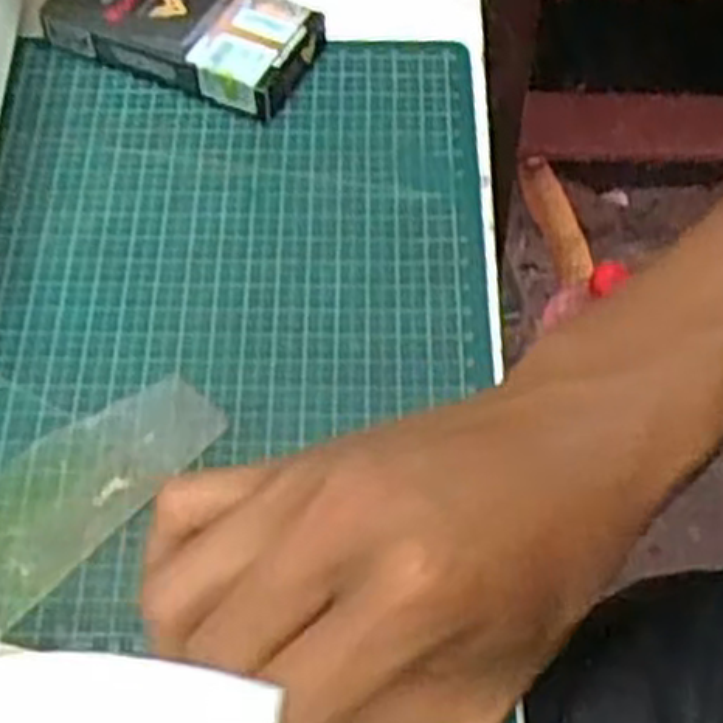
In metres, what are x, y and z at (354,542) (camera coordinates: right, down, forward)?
(-0.001, 0.040, 0.260)

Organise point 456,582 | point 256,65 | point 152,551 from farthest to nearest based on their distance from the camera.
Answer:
1. point 256,65
2. point 152,551
3. point 456,582

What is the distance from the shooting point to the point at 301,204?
412 millimetres

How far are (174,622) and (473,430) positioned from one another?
8.6 centimetres

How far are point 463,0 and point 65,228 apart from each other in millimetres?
186

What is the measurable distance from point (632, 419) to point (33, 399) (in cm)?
18.4

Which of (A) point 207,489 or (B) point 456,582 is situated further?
(A) point 207,489

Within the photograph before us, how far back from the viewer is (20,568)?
1.105 ft

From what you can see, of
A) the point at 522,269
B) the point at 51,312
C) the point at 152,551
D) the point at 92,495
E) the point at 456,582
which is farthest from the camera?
the point at 522,269

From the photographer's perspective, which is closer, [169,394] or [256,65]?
[169,394]

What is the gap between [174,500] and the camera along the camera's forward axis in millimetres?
298

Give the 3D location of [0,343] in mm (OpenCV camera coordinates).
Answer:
(-115, -6, 382)

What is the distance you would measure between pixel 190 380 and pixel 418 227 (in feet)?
0.32

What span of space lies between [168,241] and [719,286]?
18.6 cm

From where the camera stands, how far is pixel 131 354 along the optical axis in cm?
38.0

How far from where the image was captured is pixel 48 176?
0.42 metres

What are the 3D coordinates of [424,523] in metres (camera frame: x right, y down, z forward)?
(0.014, 0.036, 0.261)

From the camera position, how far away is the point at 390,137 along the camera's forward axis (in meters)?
0.43

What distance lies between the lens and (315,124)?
1.421ft

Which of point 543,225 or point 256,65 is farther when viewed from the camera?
point 543,225

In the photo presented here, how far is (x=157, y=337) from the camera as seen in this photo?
0.38m

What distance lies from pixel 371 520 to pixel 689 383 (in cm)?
10.0

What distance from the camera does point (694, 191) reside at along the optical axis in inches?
51.96
